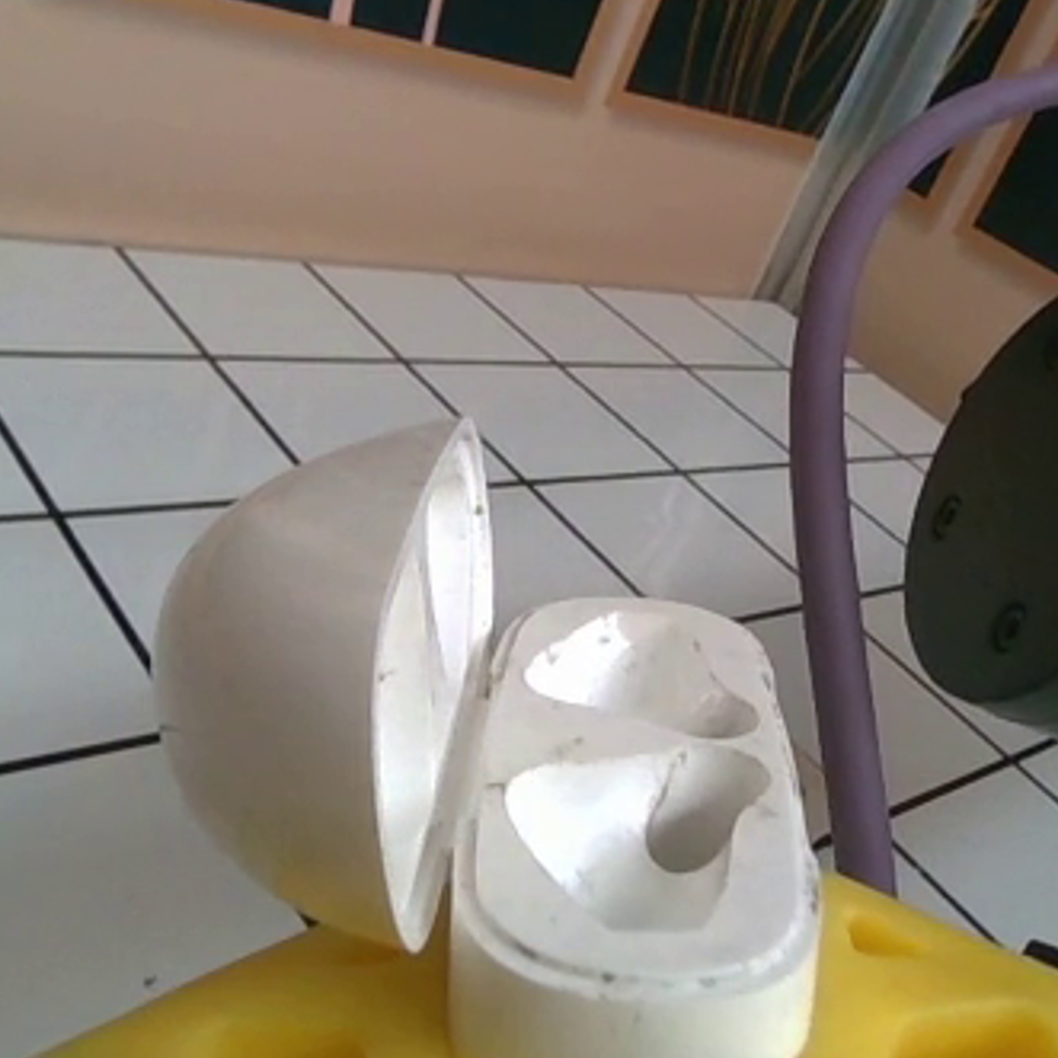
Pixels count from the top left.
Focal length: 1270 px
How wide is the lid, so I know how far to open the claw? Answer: 20mm.
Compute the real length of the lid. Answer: 28mm.
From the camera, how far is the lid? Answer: 66mm.
